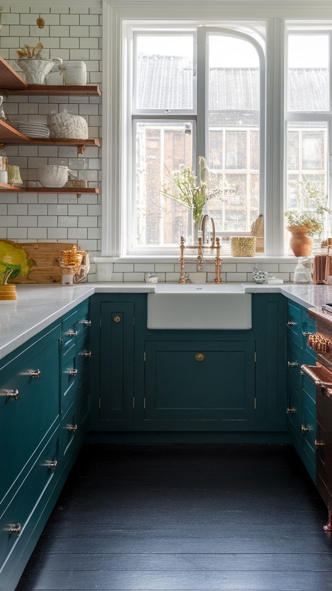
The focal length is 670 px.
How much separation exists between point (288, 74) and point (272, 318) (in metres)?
1.86

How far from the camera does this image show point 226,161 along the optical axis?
4750 millimetres

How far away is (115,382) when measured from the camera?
13.6 ft

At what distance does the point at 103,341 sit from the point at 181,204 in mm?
1232

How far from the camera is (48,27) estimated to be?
4.58 m

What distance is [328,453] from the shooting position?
282cm

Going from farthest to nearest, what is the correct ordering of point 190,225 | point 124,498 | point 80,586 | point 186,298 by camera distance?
point 190,225 > point 186,298 > point 124,498 > point 80,586

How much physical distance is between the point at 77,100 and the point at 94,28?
0.52m

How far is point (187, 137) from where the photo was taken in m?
4.77

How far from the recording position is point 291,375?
12.8 feet

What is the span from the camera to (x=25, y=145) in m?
4.59

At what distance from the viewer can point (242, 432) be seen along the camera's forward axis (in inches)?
164

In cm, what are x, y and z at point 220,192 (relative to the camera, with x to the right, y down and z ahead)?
(40, -75, 476)

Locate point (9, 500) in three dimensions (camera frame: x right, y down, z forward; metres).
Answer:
(-0.50, 0.66, 2.21)

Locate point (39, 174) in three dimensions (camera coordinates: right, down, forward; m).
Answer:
(-0.84, -0.81, 4.42)

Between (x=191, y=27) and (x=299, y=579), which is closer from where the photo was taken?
(x=299, y=579)

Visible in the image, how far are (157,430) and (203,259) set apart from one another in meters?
1.24

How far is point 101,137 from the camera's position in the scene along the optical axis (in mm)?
4606

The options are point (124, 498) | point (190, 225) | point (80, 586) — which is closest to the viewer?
point (80, 586)

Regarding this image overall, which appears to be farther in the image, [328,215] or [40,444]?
[328,215]

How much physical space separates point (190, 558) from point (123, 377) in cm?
159

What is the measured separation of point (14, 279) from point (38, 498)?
2.15m

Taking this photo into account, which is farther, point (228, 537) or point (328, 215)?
point (328, 215)
